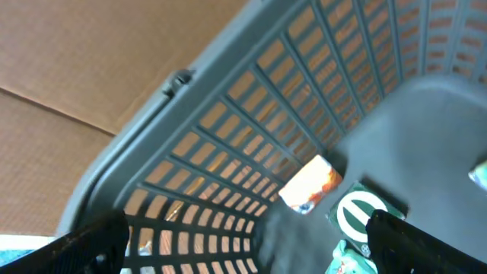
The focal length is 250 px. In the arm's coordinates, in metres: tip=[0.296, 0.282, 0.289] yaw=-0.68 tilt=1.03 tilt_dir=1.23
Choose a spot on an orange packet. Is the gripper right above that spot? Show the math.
Orange packet: at (316, 178)
Spot straight below the gripper: (345, 253)
Error right in the picture ≈ -0.017 m
Error up in the picture ≈ 0.084 m
Picture right, in the arm's axes = (cos(yaw), sin(yaw)) = (cos(-0.68), sin(-0.68)) = (0.778, -0.629)
Picture up, in the arm's axes = (-sin(yaw), cos(yaw)) = (0.629, 0.778)
Move = error right · picture right + error up · picture up = -0.017 · (0.778, -0.629) + 0.084 · (0.629, 0.778) = (0.040, 0.076) m
Target = tip + move = (0.296, 0.282) + (0.040, 0.076) = (0.336, 0.358) m
Distance to move = √(0.040² + 0.076²) = 0.086 m
Lined up (within 0.02 m)? 0.086 ≥ 0.02, so no
